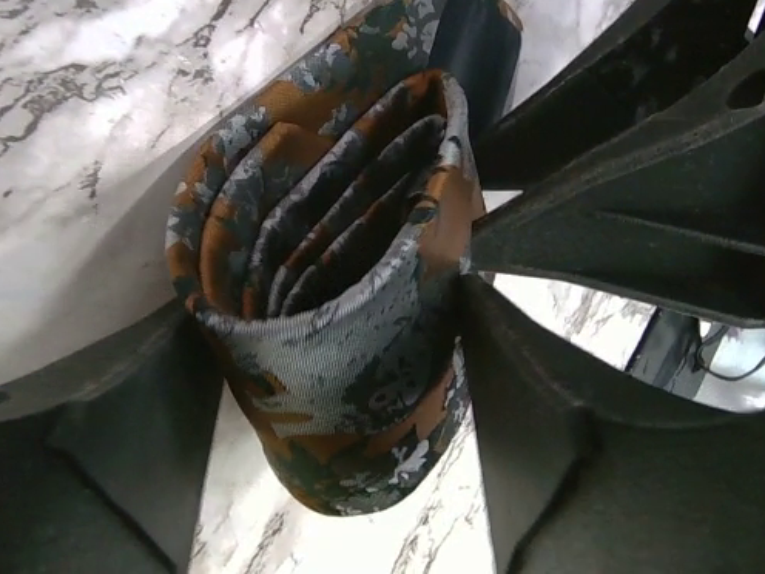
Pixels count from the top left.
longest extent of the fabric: 0.114 metres
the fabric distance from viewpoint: 0.153 metres
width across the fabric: 0.066 metres
